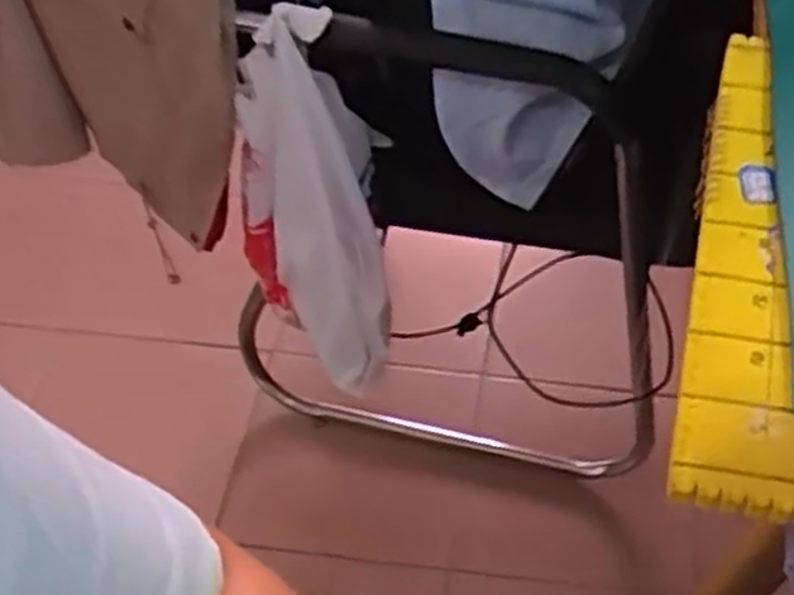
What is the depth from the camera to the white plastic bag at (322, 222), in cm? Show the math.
Edges: (291, 4), (340, 388)
True size parallel to the image plane ≈ 39.3 cm
Apparent size = √((340 − 291)² + (388 − 4)²) = 387 px
Focal length ≈ 990 px
Depth = focal length × true size ÷ apparent size = 990 × 39.3 ÷ 387 = 100.5 cm
